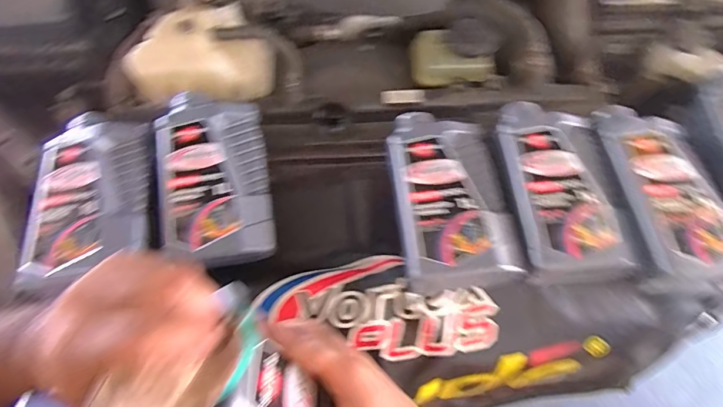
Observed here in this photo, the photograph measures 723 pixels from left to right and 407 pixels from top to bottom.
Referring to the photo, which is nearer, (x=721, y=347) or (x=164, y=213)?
(x=164, y=213)

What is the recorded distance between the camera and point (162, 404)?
219mm

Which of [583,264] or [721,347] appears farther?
[721,347]

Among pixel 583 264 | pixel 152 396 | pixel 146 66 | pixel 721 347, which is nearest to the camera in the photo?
pixel 152 396

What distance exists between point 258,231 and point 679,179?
1.545 feet

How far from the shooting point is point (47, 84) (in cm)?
68.8

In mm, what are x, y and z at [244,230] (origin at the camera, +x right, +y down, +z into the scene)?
(-132, 31, 477)

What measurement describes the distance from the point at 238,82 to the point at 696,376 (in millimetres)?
1647

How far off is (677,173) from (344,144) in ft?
1.271

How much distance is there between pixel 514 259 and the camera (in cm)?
44.4

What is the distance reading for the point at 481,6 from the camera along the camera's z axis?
0.615 meters

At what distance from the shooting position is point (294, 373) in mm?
303

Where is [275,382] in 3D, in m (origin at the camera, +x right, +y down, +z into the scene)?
(-0.056, 0.118, 0.280)

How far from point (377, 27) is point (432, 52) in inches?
4.65

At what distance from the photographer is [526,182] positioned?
475 mm

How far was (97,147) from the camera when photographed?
50.7 centimetres

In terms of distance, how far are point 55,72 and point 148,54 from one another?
8.84 inches

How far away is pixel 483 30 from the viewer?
60.6cm

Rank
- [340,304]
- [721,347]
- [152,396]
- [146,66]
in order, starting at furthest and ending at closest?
1. [721,347]
2. [146,66]
3. [340,304]
4. [152,396]

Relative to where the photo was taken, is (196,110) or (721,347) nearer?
(196,110)

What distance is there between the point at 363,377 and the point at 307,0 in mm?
581

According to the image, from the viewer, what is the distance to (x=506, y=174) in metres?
0.487

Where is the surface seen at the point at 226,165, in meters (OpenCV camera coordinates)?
(-0.159, -0.045, 0.499)
